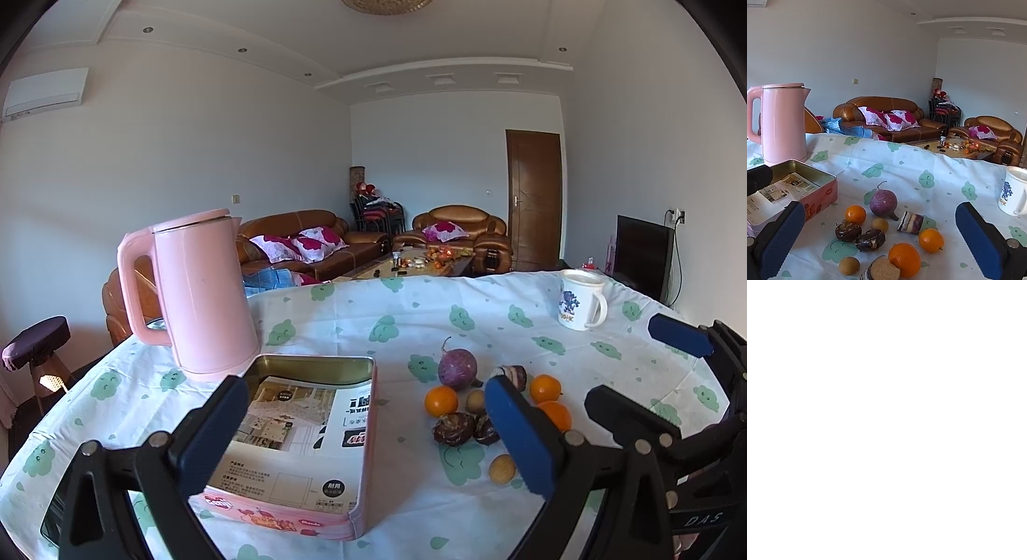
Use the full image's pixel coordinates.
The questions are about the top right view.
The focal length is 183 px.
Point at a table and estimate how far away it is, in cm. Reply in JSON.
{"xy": [937, 163], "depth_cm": 50.0}
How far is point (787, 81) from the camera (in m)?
2.218
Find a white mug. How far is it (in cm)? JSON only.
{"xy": [1016, 195], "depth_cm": 31.9}
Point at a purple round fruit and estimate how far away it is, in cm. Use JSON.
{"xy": [883, 203], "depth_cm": 30.4}
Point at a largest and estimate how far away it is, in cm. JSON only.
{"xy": [904, 260], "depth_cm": 18.8}
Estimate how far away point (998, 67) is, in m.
3.282
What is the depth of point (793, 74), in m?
2.240
